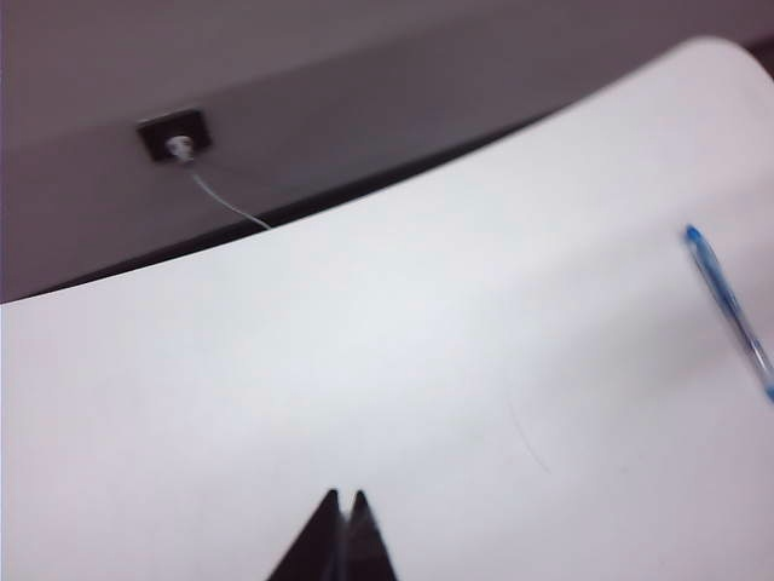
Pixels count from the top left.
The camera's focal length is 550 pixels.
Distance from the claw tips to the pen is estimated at 43.4 centimetres.
